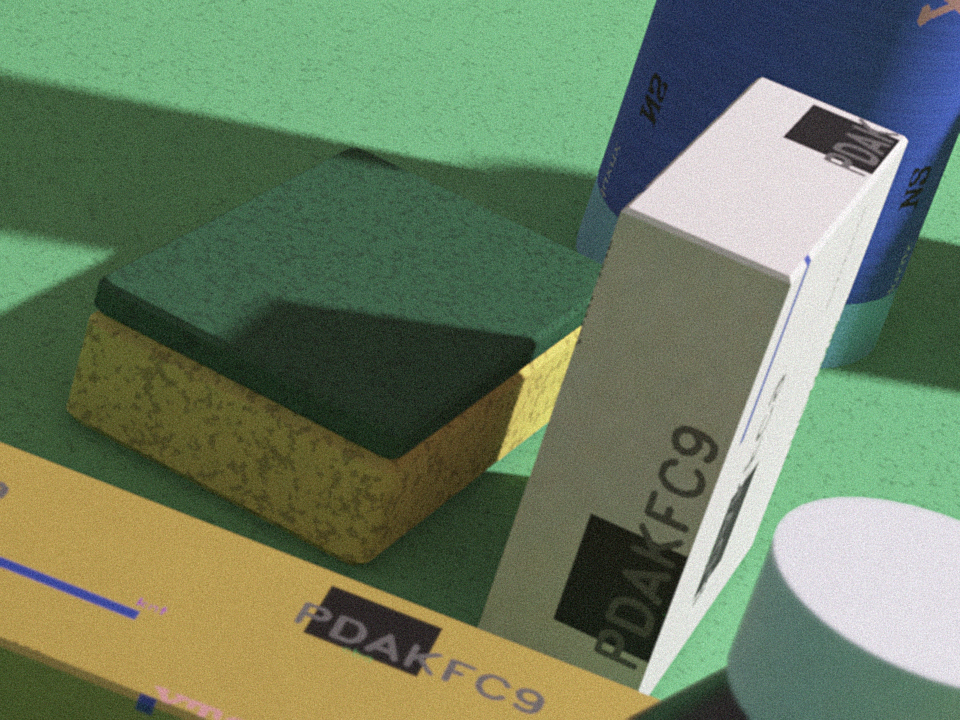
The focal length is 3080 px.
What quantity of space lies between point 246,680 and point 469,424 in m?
0.13

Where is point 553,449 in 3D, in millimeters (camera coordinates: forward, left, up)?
(467, -11, -14)

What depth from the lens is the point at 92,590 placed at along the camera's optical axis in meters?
0.40

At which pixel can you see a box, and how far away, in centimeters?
(689, 383), 45.6 centimeters

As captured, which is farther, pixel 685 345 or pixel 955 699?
pixel 685 345

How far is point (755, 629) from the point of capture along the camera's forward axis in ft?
0.88

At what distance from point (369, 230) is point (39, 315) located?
6.0 cm

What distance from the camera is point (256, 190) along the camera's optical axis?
2.026ft

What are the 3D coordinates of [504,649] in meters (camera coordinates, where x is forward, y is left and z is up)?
(0.420, -0.003, -0.039)

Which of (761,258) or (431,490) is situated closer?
(761,258)

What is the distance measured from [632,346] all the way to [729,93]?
14.8 centimetres

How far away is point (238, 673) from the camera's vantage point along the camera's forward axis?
0.40m

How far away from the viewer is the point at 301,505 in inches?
19.70

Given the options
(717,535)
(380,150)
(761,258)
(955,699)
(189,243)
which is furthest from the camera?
(380,150)

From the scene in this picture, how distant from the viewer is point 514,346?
527mm

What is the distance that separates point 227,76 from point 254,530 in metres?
0.18

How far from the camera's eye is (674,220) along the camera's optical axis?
17.74 inches

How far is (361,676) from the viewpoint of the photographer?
1.326 feet
